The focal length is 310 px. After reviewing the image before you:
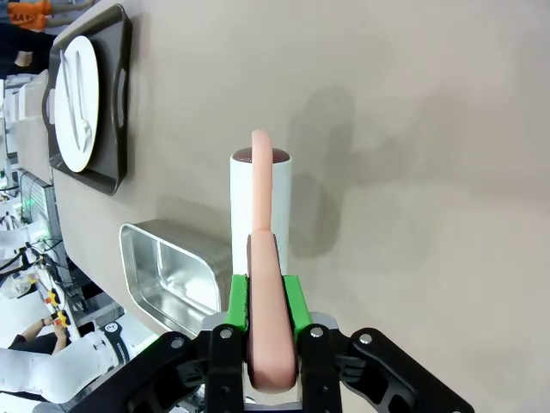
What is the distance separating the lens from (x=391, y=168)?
0.728 feet

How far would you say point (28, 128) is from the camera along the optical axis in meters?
1.377

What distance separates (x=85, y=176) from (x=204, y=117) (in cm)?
32.4

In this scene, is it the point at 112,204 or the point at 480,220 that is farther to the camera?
the point at 112,204

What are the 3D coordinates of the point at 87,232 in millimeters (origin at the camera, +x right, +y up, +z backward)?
(-405, -46, -583)

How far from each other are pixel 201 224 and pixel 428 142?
25.7 centimetres

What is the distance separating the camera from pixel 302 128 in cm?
25.6

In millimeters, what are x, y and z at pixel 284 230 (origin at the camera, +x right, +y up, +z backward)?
(5, -13, -219)

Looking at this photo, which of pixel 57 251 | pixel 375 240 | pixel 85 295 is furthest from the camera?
pixel 85 295

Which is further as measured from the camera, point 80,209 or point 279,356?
point 80,209

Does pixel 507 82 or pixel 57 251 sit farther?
pixel 57 251

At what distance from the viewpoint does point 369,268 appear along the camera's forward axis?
250mm

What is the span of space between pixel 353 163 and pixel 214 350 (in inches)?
7.14

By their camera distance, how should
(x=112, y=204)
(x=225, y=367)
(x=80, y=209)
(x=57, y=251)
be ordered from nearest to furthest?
(x=225, y=367)
(x=112, y=204)
(x=80, y=209)
(x=57, y=251)

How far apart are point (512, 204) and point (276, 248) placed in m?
0.167

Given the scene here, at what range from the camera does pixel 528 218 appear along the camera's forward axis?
6.63 inches

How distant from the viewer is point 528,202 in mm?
167

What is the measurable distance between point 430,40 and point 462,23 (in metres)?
0.029

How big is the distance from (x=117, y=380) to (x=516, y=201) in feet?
0.804

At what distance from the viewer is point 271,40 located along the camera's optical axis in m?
0.249

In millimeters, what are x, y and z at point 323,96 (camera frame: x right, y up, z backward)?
(38, 91, -238)

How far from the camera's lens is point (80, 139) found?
48.8 cm

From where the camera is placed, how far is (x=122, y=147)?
0.400 meters
